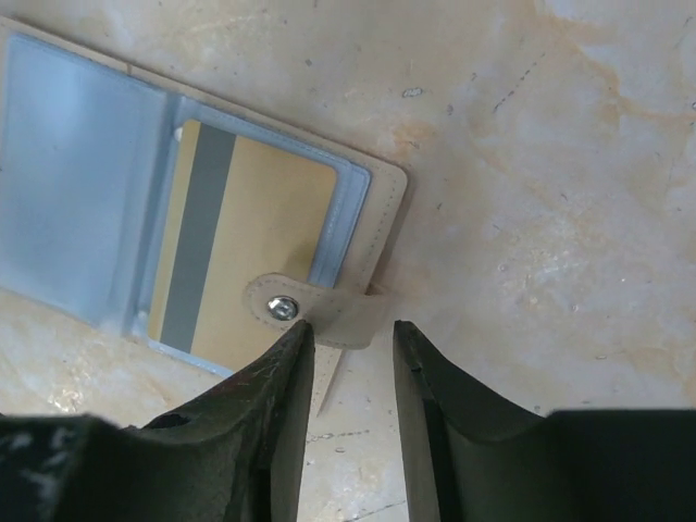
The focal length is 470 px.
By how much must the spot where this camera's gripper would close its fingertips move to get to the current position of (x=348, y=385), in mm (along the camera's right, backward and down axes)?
(-2, -31, 26)

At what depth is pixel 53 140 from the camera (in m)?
0.18

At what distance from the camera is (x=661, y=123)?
5.28 inches

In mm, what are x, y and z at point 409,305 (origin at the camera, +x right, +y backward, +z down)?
(22, -166, 16)

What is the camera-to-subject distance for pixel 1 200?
193mm

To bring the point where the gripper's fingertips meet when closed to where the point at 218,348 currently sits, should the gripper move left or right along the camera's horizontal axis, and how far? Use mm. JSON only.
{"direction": "left", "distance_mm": 53}

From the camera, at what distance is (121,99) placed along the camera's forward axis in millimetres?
168

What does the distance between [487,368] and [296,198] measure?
0.296 feet

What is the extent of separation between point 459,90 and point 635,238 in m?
0.07

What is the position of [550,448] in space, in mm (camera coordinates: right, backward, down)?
(17, -39, 16)

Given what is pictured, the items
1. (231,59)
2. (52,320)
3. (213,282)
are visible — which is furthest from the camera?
(52,320)

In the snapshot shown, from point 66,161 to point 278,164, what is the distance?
0.277ft

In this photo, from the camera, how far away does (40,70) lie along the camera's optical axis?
6.83 inches

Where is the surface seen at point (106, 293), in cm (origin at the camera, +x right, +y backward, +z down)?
(-9.7, -19.3, 1.3)

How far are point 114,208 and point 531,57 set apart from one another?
15.4cm

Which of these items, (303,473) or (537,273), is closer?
(537,273)

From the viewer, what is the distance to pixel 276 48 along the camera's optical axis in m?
0.15

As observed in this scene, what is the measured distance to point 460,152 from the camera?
5.87 inches

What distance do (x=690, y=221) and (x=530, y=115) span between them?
0.06 metres

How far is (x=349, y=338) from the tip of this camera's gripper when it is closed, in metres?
0.02

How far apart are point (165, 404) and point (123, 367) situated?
2.4 centimetres

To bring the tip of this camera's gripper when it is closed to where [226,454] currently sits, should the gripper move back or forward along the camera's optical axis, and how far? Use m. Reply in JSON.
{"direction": "back", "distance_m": 0.091}

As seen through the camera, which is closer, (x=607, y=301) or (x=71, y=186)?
(x=607, y=301)

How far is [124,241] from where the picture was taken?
0.599 ft

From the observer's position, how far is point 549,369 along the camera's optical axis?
0.528 feet

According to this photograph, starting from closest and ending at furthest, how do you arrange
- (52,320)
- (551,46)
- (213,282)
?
(551,46) → (213,282) → (52,320)

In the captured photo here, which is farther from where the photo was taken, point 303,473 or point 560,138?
point 303,473
